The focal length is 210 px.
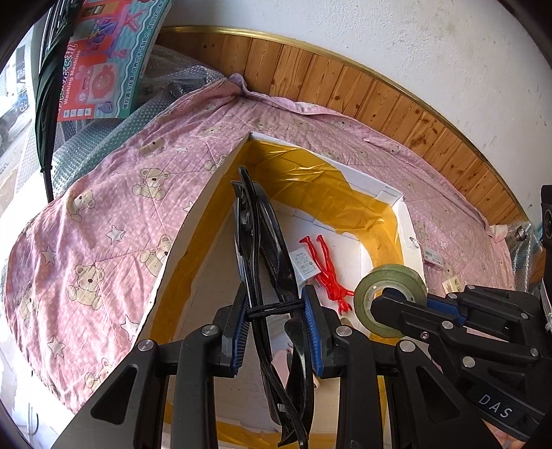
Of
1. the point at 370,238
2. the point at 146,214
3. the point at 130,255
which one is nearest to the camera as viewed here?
the point at 130,255

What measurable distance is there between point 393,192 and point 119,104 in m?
0.614

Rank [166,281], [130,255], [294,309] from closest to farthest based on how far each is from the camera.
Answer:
[294,309] → [166,281] → [130,255]

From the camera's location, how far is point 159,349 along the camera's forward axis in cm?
6.6

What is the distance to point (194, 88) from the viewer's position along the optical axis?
44.9cm

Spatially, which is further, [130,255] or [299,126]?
[299,126]

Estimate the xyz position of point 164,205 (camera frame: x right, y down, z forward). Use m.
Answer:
(-0.164, -0.030, 0.285)

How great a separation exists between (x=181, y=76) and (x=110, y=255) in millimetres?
470

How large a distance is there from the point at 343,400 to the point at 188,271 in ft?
0.575

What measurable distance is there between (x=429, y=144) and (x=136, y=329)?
0.841m

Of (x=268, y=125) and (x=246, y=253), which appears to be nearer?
(x=246, y=253)

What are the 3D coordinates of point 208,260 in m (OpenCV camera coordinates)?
(-0.083, 0.044, 0.252)

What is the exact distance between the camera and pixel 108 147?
12.66 inches

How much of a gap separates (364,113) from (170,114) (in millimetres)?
537

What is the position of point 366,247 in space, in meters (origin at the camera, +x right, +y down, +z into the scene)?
(0.147, 0.037, 0.326)

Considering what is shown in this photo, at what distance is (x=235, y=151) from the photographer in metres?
0.221

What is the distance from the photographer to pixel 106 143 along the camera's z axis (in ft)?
1.049

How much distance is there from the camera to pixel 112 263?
0.215 metres

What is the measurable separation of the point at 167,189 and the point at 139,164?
9.2 centimetres

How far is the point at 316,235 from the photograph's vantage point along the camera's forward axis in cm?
32.7

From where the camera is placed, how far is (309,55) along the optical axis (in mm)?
461

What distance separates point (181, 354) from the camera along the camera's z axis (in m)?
0.061

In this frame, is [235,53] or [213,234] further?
[235,53]
